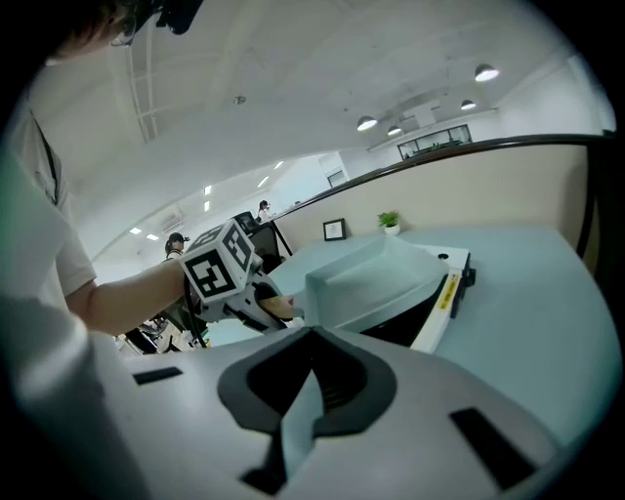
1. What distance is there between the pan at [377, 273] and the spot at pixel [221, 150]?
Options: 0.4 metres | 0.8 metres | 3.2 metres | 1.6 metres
3.2 metres
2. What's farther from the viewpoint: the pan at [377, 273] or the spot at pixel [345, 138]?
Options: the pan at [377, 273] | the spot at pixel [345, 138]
the spot at pixel [345, 138]
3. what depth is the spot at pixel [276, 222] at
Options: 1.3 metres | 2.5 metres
1.3 metres
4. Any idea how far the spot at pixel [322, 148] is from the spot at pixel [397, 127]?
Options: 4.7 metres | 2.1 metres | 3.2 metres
3.2 metres
